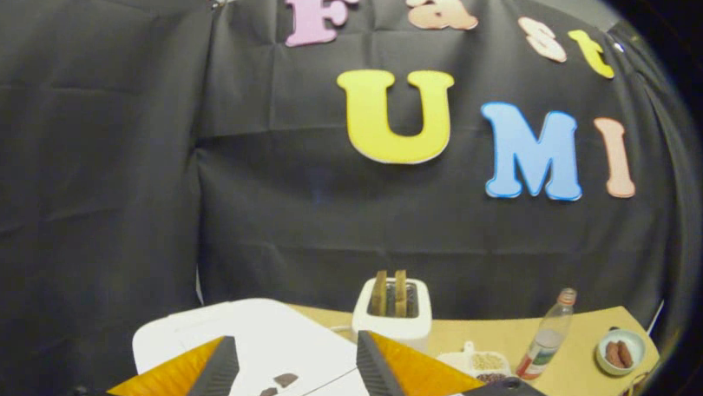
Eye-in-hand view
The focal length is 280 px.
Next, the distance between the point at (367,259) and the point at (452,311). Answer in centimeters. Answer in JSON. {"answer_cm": 32.8}
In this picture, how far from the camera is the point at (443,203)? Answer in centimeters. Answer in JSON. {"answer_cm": 75.2}
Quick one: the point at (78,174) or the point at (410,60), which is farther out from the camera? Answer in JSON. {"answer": "point at (410,60)"}
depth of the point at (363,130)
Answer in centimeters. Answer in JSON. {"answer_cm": 78.0}
